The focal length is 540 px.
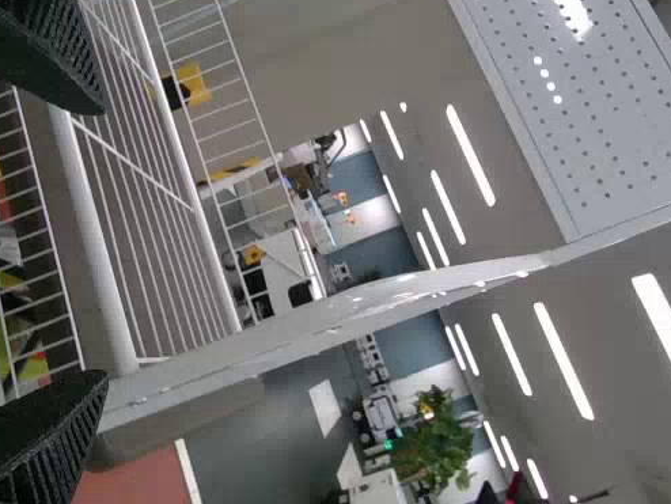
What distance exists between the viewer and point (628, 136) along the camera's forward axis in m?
0.550

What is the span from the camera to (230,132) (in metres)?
2.099

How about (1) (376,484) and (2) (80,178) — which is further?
(1) (376,484)

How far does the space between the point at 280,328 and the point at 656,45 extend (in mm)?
530

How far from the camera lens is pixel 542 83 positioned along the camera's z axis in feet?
1.855

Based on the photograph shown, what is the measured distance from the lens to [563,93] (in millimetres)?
562

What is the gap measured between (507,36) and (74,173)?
0.469m

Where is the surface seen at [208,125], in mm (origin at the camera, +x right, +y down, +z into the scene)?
(-474, -473, 1972)

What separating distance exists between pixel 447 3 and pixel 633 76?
0.691 ft

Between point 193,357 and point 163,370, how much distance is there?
0.059 feet

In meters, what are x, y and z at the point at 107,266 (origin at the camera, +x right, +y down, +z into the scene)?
(-0.134, 0.009, 0.311)

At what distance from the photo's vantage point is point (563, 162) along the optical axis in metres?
0.551

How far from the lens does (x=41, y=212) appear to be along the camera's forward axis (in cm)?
59.6

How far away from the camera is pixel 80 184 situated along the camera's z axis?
12.63 inches

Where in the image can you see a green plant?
(432, 440)

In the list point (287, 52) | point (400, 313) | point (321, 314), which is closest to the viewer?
point (321, 314)

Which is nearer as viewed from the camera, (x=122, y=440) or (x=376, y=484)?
(x=122, y=440)

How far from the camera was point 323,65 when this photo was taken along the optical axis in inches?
74.87
